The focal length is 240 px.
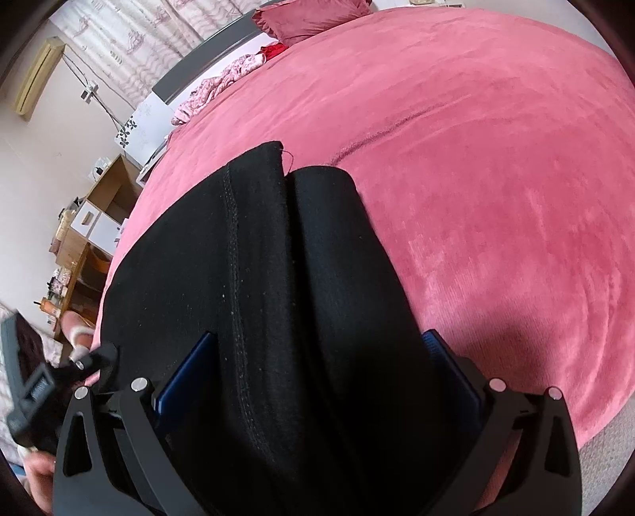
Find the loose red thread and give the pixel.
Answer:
(289, 156)

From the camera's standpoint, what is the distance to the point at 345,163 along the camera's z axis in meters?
0.164

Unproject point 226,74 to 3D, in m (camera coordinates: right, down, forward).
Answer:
(-0.497, -1.060, 1.014)

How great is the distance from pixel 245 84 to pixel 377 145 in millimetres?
787

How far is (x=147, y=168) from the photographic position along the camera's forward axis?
51.42 inches

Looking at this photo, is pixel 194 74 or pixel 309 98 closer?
pixel 309 98

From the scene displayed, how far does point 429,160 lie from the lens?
131mm

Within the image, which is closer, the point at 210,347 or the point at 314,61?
the point at 210,347

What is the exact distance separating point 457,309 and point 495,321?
19mm

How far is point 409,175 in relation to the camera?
133 millimetres

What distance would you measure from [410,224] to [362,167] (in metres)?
0.058

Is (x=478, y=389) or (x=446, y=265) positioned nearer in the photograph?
(x=478, y=389)

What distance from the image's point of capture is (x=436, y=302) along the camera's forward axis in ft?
0.323

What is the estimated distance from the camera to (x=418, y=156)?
0.136m

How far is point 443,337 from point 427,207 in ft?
0.221

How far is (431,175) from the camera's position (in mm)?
125

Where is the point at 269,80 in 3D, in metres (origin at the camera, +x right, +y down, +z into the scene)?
(-0.111, -0.446, 0.470)

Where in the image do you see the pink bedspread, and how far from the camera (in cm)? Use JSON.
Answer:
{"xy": [496, 179], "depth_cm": 10.4}

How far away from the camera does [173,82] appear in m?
1.051
